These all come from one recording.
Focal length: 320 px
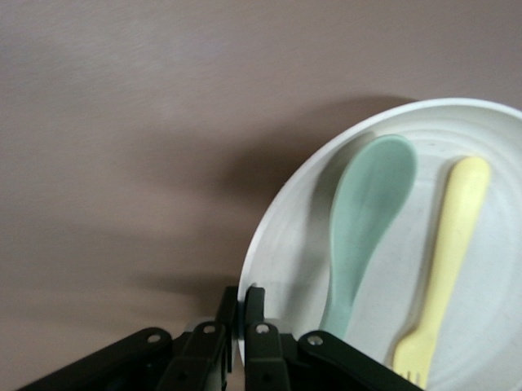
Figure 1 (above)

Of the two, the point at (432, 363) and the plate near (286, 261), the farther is the point at (432, 363).
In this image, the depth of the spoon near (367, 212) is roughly 163mm.
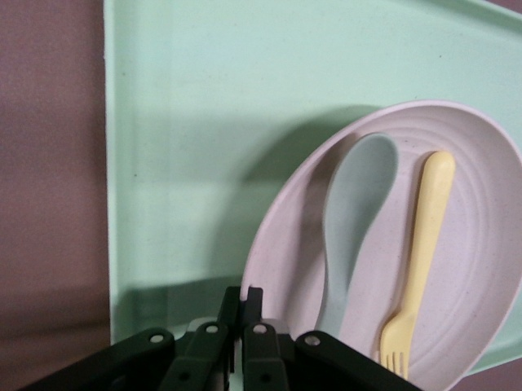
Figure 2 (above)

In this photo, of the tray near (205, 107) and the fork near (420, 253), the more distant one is the fork.
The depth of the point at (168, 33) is 129mm.
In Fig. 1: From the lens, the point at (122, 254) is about 165mm away.
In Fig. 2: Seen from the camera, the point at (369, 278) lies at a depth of 179mm.
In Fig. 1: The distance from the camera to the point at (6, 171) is 150mm.
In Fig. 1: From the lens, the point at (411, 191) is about 167mm away.
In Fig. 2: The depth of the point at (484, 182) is 177mm.
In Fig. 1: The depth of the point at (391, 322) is 192mm.
